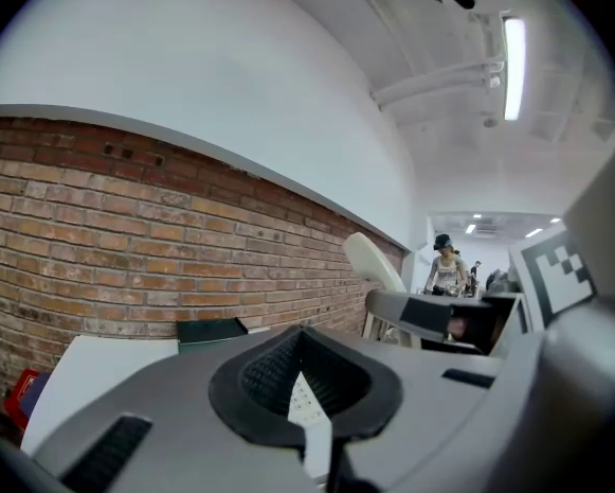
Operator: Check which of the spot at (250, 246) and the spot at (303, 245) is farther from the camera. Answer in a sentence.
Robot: Depth comparison of the spot at (250, 246) and the spot at (303, 245): the farther is the spot at (303, 245).
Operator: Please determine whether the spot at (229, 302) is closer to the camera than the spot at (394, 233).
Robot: yes
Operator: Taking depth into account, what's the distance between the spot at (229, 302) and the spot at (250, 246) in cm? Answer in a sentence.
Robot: Measured point to point, the spot at (229, 302) and the spot at (250, 246) are 25.6 centimeters apart.
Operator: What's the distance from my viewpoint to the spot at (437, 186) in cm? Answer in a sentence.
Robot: The camera's distance to the spot at (437, 186) comes out to 226.1 centimeters.
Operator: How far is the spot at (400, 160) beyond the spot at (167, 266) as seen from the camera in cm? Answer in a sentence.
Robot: The range offset of the spot at (400, 160) beyond the spot at (167, 266) is 138.0 centimeters.
